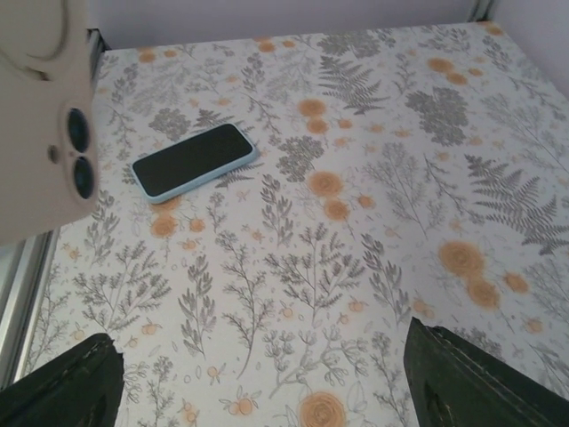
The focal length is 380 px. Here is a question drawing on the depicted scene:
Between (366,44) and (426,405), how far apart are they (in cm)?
67.1

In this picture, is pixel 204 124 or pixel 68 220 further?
pixel 204 124

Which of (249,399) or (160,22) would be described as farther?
(160,22)

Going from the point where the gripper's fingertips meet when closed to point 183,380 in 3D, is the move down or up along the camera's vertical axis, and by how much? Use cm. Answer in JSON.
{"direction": "down", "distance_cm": 11.4}

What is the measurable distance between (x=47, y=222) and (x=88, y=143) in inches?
1.59

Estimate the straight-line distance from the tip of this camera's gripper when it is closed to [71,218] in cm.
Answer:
8.6

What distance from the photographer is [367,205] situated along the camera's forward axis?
457mm

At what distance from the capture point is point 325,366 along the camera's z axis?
34.6 centimetres

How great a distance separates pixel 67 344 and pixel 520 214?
0.506 metres

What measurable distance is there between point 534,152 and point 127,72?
61.0cm

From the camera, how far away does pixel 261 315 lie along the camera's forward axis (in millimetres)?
373

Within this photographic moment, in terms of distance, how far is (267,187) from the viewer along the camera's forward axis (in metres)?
0.470

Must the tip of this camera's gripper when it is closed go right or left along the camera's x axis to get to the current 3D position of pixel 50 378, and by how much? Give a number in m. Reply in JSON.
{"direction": "left", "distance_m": 0.039}

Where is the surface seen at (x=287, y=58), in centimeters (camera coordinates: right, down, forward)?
(0.4, -25.8, 63.7)

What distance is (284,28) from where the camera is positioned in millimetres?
728

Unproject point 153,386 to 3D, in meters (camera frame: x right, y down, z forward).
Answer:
(-0.117, 0.154, 0.331)

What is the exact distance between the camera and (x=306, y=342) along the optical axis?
1.176 feet

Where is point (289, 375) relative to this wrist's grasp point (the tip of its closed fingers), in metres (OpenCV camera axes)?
(0.008, 0.110, 0.246)

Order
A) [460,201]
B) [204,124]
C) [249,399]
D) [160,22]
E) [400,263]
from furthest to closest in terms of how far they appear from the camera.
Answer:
[160,22] → [204,124] → [460,201] → [400,263] → [249,399]

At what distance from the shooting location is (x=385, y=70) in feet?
2.032

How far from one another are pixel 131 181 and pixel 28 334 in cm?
20.4

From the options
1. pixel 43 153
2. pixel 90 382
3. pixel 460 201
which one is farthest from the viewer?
pixel 460 201

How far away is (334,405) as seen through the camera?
32.7 cm

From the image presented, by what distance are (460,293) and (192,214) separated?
0.300 meters

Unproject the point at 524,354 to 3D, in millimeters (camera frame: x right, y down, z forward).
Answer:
(220, 129, 358)

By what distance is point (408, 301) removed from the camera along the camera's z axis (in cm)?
38.7

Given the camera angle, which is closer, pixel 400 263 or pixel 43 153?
pixel 43 153
